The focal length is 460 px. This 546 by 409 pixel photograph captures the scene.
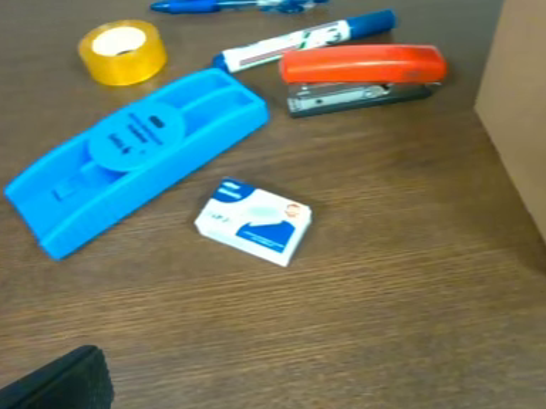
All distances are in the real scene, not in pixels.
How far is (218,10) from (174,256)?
229mm

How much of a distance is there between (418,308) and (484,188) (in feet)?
0.280

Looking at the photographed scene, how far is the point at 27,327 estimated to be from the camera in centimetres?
23.7

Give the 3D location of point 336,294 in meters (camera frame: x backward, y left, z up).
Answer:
(-0.223, -0.031, -0.044)

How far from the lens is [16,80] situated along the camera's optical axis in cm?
35.9

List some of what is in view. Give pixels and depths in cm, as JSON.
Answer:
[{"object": "small white carton", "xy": [252, 222], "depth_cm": 23.6}]

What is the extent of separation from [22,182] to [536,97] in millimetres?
270

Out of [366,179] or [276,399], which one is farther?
[366,179]

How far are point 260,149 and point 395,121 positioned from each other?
0.088 meters

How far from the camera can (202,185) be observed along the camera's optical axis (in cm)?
27.6

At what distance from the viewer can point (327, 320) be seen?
21.6cm

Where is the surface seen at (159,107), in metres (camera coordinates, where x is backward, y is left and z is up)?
(-0.282, 0.065, 0.057)

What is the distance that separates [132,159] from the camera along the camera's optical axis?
25.9cm

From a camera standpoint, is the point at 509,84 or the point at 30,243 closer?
the point at 509,84

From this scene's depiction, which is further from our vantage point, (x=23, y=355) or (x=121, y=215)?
(x=121, y=215)

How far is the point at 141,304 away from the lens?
0.770 ft

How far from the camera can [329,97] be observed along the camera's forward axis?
290 millimetres

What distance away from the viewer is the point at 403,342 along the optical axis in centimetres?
20.4
